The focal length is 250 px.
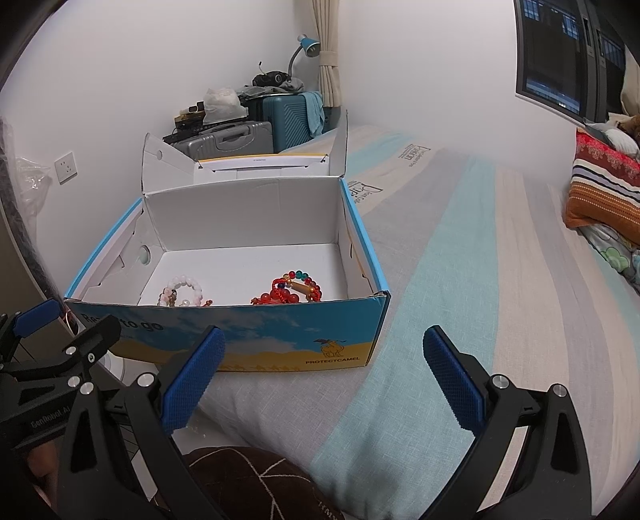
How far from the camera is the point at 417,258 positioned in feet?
1.304

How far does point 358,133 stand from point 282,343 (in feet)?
3.928

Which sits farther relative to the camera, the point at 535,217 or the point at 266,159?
the point at 535,217

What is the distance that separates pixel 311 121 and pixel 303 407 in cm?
126.6

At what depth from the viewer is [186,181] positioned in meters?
0.488

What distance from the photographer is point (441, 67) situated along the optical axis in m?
0.844

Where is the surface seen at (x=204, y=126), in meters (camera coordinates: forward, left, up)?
(0.789, 0.493, 0.537)

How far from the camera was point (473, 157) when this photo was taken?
987mm

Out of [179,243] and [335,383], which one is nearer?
[335,383]

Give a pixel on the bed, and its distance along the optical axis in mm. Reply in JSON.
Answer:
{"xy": [459, 280], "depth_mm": 354}

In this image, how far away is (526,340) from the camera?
0.251m

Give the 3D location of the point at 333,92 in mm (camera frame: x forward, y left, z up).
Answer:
(1111, -32, 912)

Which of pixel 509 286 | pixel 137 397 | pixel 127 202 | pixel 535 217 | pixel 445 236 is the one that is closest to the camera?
pixel 137 397

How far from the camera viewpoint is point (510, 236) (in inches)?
19.29

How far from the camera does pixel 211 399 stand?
22.8 centimetres

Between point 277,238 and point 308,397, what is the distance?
258 mm

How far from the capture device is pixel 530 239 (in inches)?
19.35

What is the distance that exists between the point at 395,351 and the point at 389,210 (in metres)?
0.368
